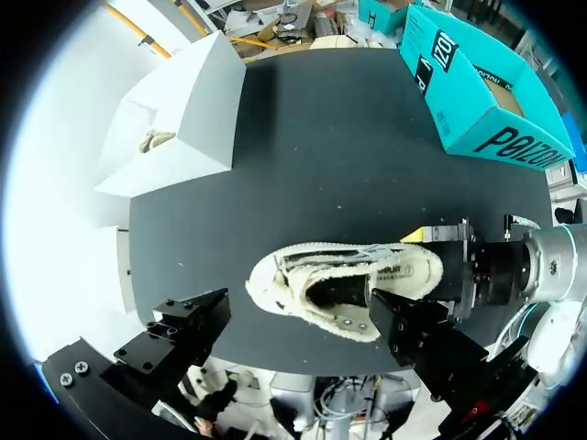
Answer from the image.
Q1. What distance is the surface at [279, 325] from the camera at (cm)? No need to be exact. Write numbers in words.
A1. Twenty-nine centimetres

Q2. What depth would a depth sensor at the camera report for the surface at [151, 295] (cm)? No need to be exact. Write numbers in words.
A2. Thirty-six centimetres

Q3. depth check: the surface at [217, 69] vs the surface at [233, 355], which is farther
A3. The surface at [233, 355]

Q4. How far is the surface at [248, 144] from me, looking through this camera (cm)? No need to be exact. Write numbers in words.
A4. Thirty-two centimetres

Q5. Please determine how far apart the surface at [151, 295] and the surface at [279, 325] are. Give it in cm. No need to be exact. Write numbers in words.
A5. Thirty-five centimetres

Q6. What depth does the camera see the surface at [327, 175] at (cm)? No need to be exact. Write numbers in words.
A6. Twenty-nine centimetres

